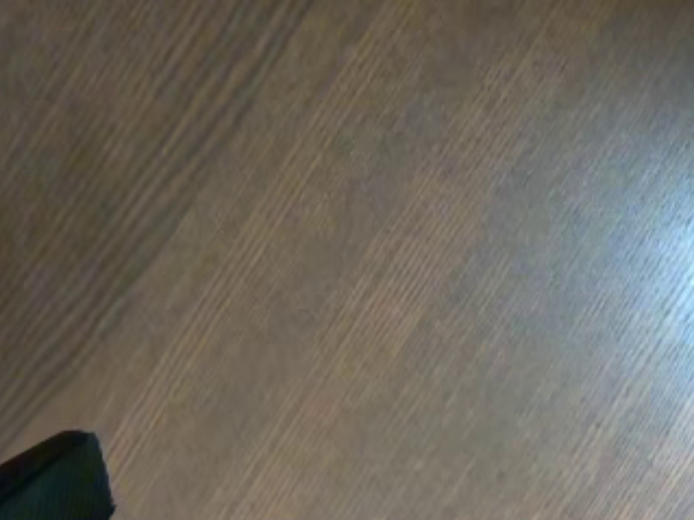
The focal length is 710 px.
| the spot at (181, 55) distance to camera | 28 cm |
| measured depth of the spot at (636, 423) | 29 cm |
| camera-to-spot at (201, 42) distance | 27 cm |
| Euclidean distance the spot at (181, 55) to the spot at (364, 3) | 7 cm |
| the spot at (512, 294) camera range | 28 cm |
